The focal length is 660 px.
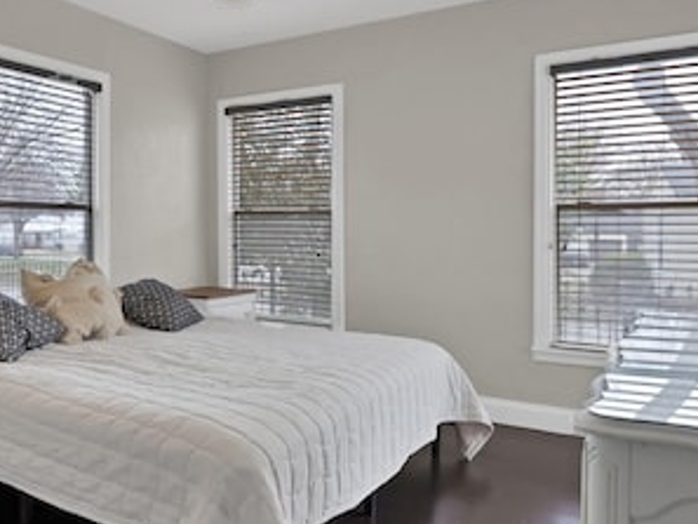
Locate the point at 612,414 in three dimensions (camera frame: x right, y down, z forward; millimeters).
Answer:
(390, 234, 1111)

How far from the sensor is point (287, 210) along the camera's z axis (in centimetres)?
499

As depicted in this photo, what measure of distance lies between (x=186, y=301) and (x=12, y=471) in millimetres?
1835

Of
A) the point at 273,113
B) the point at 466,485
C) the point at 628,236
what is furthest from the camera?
the point at 273,113

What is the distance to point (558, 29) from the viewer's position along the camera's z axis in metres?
4.16

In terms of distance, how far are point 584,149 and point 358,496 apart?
268cm

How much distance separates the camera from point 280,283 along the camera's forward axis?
5.07 metres

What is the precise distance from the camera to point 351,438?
2.37 meters

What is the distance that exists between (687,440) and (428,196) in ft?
11.5

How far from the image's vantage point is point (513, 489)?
3.26 m

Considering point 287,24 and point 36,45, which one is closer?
point 36,45

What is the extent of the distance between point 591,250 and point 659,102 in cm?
89

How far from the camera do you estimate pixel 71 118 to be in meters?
3.99

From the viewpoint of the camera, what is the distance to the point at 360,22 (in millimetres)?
4594

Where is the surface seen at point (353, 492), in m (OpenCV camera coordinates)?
(0.00, 0.80, 2.36)

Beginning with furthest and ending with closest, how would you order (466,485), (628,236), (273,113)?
(273,113)
(628,236)
(466,485)

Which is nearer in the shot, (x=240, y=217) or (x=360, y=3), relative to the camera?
(x=360, y=3)

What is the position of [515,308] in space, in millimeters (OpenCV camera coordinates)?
(976, 284, 4305)

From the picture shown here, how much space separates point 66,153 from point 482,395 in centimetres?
305

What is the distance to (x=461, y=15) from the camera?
437 cm

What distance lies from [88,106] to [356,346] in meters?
2.42

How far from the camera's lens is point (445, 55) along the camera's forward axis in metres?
4.43

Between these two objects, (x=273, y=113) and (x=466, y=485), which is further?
(x=273, y=113)
